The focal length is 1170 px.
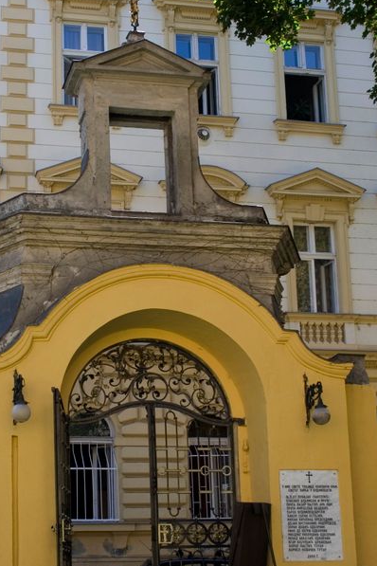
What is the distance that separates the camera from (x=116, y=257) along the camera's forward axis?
43.3 feet

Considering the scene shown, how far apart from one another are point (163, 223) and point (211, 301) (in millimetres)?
1039

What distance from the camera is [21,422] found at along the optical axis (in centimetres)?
1230

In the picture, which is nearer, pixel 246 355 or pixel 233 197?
pixel 246 355

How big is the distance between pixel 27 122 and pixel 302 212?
6.33m

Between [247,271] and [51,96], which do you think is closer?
[247,271]

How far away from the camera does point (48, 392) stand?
12559 millimetres

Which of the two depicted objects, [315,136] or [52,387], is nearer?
[52,387]

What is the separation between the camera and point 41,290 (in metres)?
12.9

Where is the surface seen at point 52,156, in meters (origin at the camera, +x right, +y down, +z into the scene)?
(-2.89, -2.67, 24.90)

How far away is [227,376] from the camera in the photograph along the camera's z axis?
13903 millimetres

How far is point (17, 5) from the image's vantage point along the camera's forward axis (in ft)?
84.1

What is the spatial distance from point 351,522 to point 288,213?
1348 centimetres

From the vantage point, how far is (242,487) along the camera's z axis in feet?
44.3

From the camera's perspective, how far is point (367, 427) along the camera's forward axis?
45.4 feet

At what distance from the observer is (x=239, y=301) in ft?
44.1

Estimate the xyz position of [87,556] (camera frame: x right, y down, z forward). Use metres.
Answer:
(-2.00, 5.41, 23.10)

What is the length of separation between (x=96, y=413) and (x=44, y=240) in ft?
6.72

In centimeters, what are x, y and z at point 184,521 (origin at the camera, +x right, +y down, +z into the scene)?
(-5, 276, 1353)

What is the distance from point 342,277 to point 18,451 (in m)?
14.7

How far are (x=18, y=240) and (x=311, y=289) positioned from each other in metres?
13.6
